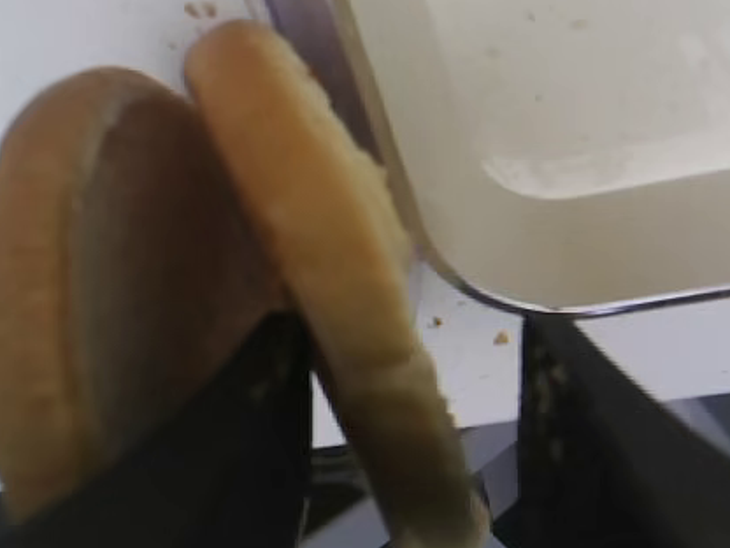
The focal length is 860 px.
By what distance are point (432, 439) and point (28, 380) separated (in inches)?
1.75

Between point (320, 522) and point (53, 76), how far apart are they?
20.4 cm

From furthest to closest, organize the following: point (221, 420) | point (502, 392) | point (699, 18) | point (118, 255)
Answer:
1. point (502, 392)
2. point (699, 18)
3. point (118, 255)
4. point (221, 420)

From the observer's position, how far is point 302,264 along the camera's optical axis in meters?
0.097

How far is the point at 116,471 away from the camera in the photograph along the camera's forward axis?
81 millimetres

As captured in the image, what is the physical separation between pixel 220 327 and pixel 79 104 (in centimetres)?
4.2

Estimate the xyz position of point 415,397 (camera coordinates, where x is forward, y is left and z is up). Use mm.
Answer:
(98, -6, -14)

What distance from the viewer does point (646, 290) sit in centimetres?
15.8

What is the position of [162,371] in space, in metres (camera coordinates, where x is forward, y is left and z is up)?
(0.117, 0.026, -0.013)

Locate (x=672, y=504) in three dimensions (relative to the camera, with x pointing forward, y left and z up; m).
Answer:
(0.071, -0.025, -0.019)

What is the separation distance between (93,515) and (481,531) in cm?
5.6

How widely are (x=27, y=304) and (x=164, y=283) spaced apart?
27mm

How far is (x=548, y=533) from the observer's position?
0.346 ft

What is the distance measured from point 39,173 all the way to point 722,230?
4.72 inches

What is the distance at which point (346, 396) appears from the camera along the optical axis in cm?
9.8

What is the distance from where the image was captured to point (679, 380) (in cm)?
21.1

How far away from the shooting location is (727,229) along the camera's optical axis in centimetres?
16.0

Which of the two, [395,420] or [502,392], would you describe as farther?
[502,392]

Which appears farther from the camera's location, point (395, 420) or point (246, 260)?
point (246, 260)

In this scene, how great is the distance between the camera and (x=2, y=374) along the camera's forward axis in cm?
9.8

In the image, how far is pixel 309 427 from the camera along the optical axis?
0.394ft

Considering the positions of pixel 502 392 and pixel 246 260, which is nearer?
pixel 246 260

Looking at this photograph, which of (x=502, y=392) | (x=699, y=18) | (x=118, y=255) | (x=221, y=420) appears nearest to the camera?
(x=221, y=420)
